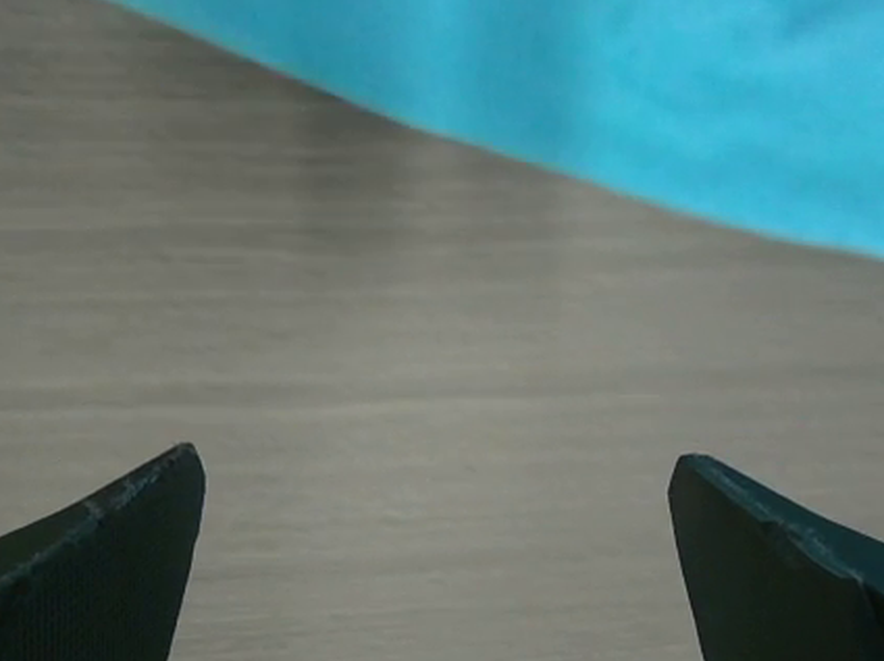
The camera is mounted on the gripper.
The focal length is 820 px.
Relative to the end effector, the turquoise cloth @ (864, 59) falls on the right.
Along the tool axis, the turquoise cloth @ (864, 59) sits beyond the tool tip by 12 cm.
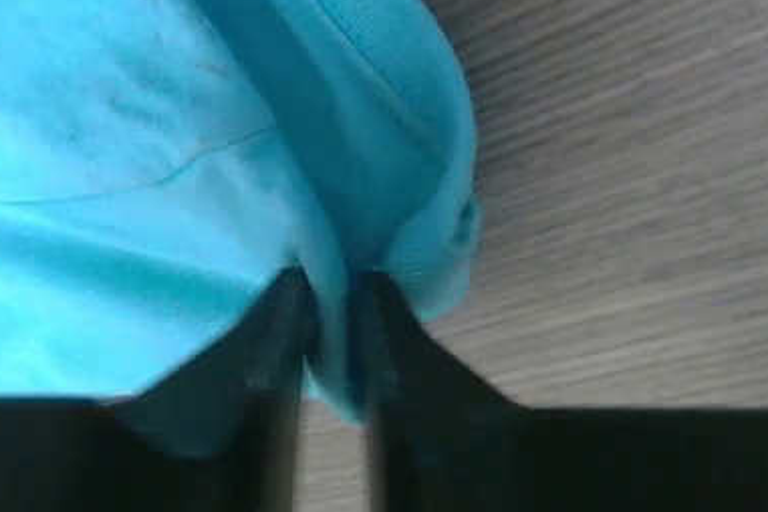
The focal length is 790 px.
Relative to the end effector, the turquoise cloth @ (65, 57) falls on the left.
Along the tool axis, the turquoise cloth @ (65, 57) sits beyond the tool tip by 4 cm.
